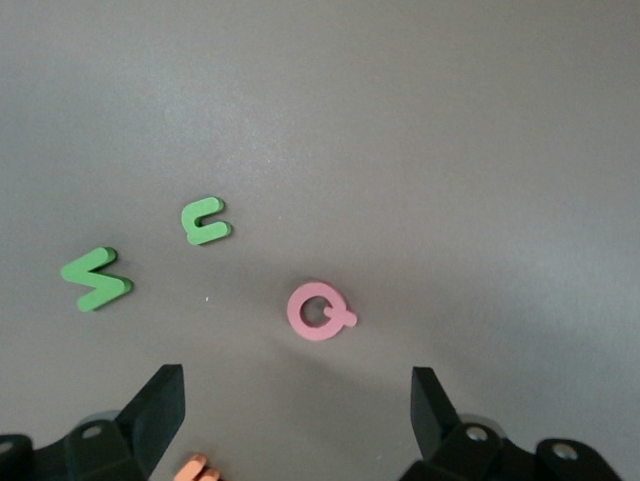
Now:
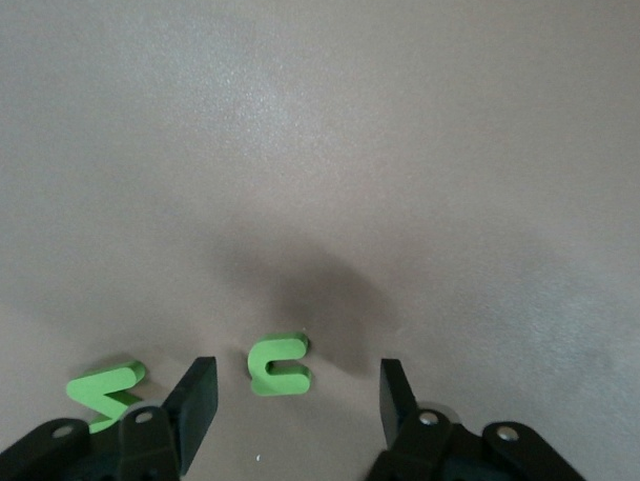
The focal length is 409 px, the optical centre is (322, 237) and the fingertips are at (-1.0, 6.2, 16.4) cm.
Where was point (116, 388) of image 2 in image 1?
[95, 265]
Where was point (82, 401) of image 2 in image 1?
[74, 280]
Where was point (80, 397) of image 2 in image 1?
[72, 277]
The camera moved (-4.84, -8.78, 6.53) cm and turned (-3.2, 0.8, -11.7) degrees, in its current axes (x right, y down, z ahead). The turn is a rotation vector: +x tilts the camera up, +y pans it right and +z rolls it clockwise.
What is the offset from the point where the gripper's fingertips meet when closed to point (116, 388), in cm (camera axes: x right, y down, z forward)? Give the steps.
In image 1: (95, 265)
Lens distortion: small
Corrected for the turn = (95, 265) rotated by (3.2, -0.8, 11.7) degrees = (89, 195)
Shift in y = 195 - 388 = -193 px
Pixels from centre = 195 - 237 = -42 px
Depth = (focal length · move down - pixels from centre · move ahead) / shift = (409 · (-8.78) - (-42) · 6.53) / (-193) = (-3591.02 - (-274.26)) / (-193) = -3316.76 / (-193) = 17.2 cm
Right of the camera ≈ -8.8 cm
Down from the camera ≈ 6.5 cm
Offset = (right, down, depth) - fingertips = (-8.8, 6.5, 17.2) - (-1.0, 6.2, 16.4) = (-7.8, 0.3, 0.8) cm
Would the fingertips close on that exact spot? no
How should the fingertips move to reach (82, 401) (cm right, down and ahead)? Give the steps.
In image 1: (74, 280)
Lens distortion: small
Corrected for the turn = (74, 280) rotated by (3.2, -0.8, 11.7) degrees = (65, 205)
Shift in y = 205 - 401 = -196 px
Pixels from centre = 205 - 237 = -32 px
Depth = (focal length · move down - pixels from centre · move ahead) / shift = (409 · (-8.78) - (-32) · 6.53) / (-196) = (-3591.02 - (-208.96)) / (-196) = -3382.06 / (-196) = 17.3 cm
Right of the camera = (x - centre x) · depth / focal length = (82 - 322) · 17.3 / 409 = -10.2 cm
Down from the camera = (y - centre y) · depth / focal length = (401 - 237) · 17.3 / 409 = 6.9 cm
Offset = (right, down, depth) - fingertips = (-10.2, 6.9, 17.3) - (-1.0, 6.2, 16.4) = (-9.2, 0.7, 0.9) cm
Would the fingertips close on that exact spot? no
